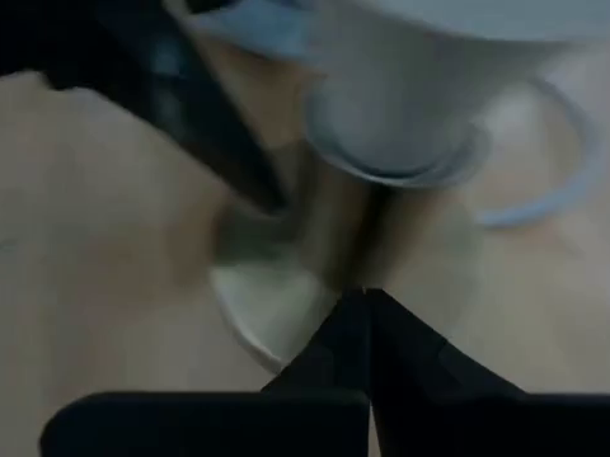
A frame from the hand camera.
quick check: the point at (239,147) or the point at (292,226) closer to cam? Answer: point at (239,147)
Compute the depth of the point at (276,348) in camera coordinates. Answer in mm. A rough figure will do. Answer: 146
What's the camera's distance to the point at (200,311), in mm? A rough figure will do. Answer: 154
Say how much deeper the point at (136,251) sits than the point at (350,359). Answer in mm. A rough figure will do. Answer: 97
